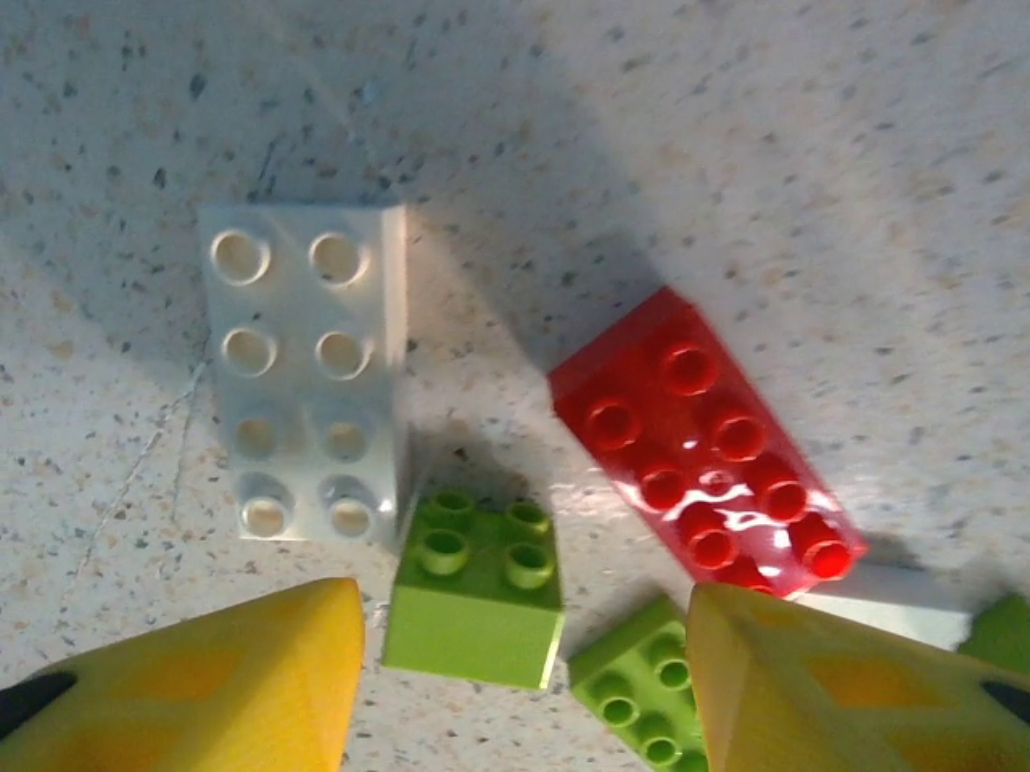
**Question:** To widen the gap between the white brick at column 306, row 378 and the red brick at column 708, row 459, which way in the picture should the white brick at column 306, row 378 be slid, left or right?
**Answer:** left

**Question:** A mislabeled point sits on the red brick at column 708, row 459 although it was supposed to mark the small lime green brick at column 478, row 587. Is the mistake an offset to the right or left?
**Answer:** right

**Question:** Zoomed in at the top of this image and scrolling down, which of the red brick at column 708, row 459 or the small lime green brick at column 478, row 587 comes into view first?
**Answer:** the red brick

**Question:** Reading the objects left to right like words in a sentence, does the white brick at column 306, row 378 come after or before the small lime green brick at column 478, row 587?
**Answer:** before

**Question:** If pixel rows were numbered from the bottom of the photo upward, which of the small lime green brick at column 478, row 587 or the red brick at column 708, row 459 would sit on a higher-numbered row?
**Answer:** the red brick

